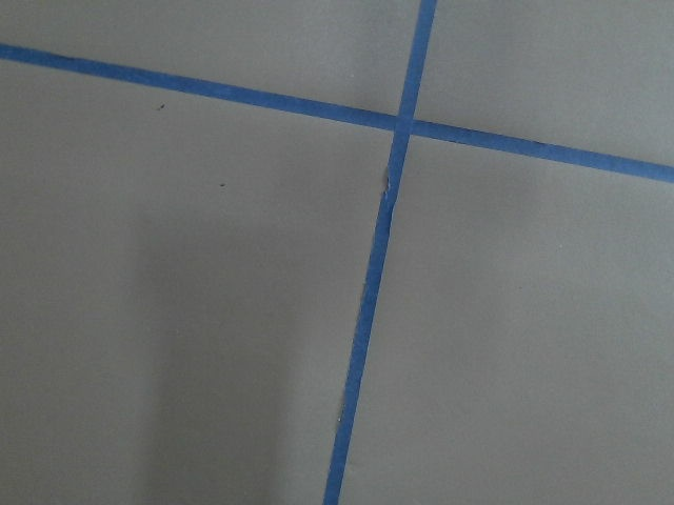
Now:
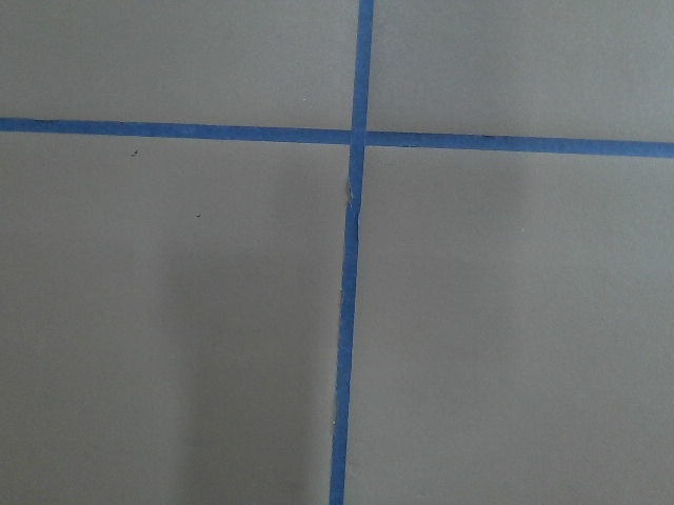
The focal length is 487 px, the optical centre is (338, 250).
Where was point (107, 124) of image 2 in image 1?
[134, 71]
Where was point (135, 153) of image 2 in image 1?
[161, 107]
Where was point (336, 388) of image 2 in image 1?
[346, 384]
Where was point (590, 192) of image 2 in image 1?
[634, 215]
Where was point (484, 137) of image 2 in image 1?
[536, 143]
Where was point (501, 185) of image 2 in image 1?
[546, 196]
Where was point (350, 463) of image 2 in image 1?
[350, 462]
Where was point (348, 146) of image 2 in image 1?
[392, 133]
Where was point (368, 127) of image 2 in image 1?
[415, 116]
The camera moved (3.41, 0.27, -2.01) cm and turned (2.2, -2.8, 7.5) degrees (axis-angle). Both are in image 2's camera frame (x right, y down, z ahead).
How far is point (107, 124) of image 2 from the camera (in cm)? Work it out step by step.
In image 1: (134, 71)
Lens distortion: small
Corrected for the turn = (134, 71) rotated by (-2.2, 2.8, -7.5) degrees = (144, 121)
Disparity in x = 144 - 107 = 37 px
Pixels from centre = 144 - 338 = -194 px
Depth = (focal length * move right - pixels from centre * move ahead) / disparity = (487 * 3.41 - (-194) * (-2.01)) / 37 = (1660.67 - 389.94) / 37 = 1270.73 / 37 = 34.3 cm
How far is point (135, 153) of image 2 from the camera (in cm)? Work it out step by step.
In image 1: (161, 107)
Lens distortion: small
Corrected for the turn = (161, 107) rotated by (-2.2, 2.8, -7.5) degrees = (174, 151)
Disparity in x = 174 - 135 = 39 px
Pixels from centre = 174 - 338 = -164 px
Depth = (focal length * move right - pixels from centre * move ahead) / disparity = (487 * 3.41 - (-164) * (-2.01)) / 39 = (1660.67 - 329.64) / 39 = 1331.03 / 39 = 34.1 cm
